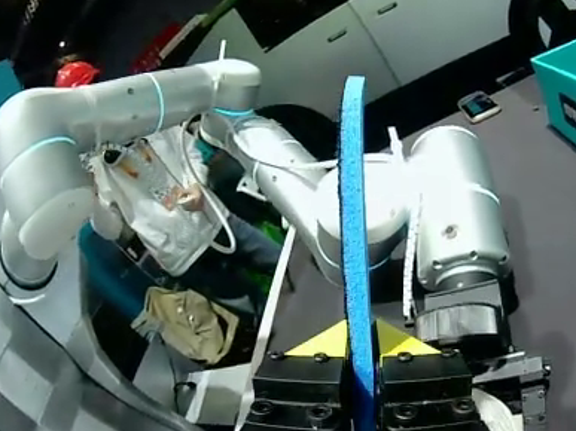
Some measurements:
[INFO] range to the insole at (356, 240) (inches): 3.7
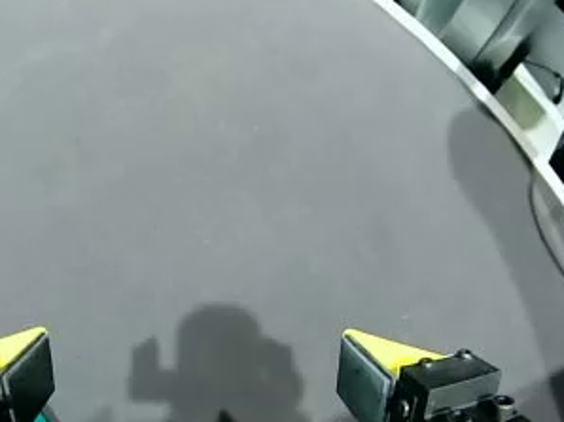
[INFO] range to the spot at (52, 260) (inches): 12.0
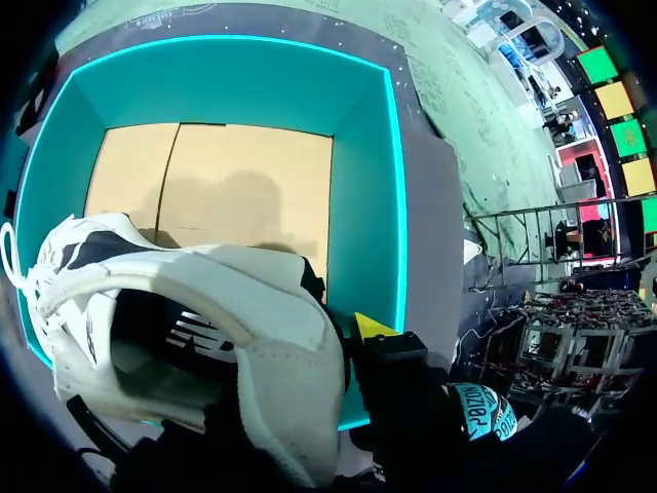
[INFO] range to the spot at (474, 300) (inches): 58.4
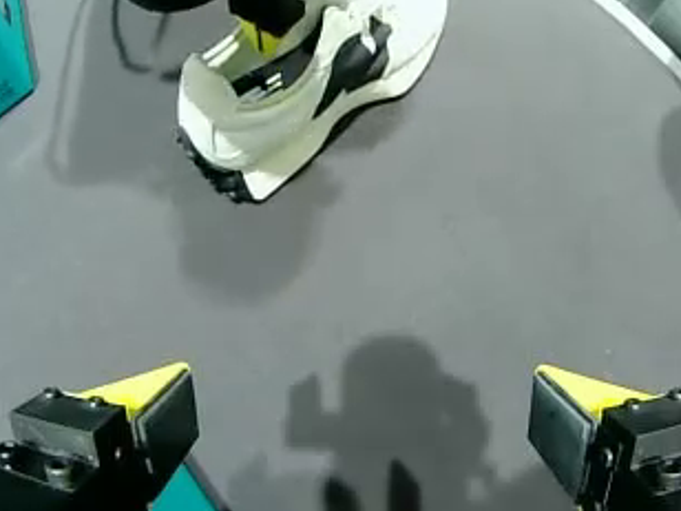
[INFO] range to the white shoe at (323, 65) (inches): 12.1
